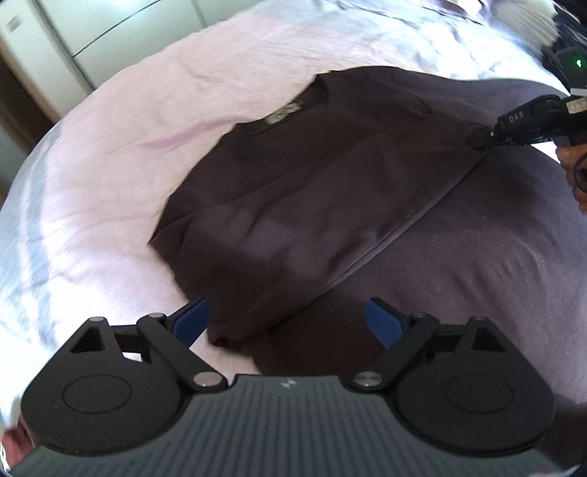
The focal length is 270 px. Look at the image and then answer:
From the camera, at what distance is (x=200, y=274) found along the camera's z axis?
284mm

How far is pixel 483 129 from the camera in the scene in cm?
29.4

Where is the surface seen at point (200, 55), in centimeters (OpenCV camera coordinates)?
(-27.1, -54.6, 63.2)

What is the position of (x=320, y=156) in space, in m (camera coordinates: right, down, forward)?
(0.037, -0.109, 0.342)

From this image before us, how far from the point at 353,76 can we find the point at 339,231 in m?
0.320

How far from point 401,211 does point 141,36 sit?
6.474 feet

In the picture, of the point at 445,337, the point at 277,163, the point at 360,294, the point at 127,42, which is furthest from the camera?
the point at 127,42

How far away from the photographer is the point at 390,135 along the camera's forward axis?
34.0 centimetres

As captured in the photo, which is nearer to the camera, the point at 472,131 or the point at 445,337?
the point at 445,337

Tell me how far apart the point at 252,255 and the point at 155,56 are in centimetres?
94.1

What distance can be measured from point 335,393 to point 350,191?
27.0 centimetres

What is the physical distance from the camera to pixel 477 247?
23.8cm

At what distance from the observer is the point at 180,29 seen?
1341mm

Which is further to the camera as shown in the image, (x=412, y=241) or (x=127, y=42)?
(x=127, y=42)

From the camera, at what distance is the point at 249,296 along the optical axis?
261mm

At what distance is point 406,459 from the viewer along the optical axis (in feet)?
0.115

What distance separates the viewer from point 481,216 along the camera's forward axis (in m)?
0.253

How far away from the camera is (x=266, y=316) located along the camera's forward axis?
247 millimetres

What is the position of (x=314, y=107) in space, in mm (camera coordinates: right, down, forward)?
(36, -212, 397)

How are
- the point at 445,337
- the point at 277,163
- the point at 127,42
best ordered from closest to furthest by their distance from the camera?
the point at 445,337 < the point at 277,163 < the point at 127,42

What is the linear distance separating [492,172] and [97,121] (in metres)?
0.888

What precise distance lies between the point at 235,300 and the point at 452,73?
1.941 feet
